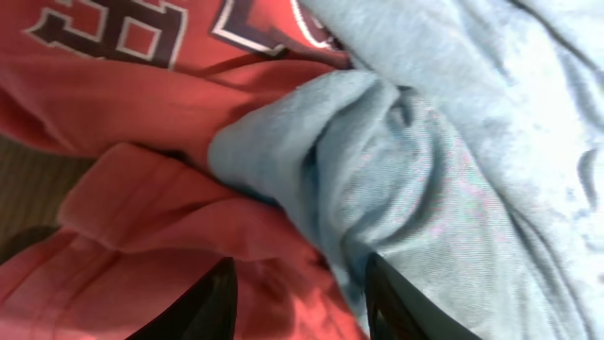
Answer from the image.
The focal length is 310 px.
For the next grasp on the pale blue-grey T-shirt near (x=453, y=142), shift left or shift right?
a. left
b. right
b

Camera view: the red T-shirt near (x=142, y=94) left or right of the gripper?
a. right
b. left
b

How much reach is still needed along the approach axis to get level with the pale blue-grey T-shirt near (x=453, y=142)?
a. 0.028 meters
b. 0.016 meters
a

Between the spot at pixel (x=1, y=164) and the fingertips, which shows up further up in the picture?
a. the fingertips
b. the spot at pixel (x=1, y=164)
b

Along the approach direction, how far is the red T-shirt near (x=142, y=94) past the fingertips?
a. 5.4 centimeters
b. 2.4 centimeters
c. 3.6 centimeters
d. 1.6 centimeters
c

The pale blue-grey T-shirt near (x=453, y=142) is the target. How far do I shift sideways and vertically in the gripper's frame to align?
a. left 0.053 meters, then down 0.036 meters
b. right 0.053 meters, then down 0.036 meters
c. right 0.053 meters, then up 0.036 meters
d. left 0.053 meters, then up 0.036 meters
c

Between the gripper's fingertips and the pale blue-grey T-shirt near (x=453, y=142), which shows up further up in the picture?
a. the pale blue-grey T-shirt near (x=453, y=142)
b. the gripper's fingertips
a

